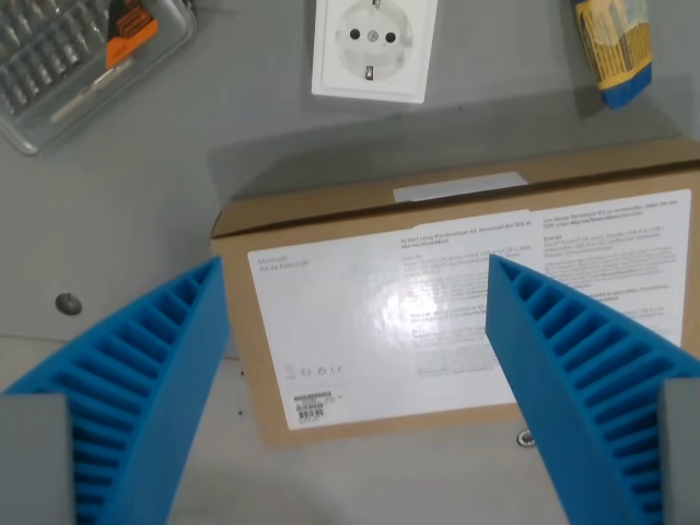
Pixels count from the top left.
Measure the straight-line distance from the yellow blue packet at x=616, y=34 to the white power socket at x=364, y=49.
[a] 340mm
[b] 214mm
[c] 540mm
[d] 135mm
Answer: [d]
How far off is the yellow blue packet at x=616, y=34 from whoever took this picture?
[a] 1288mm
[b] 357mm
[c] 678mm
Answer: [b]
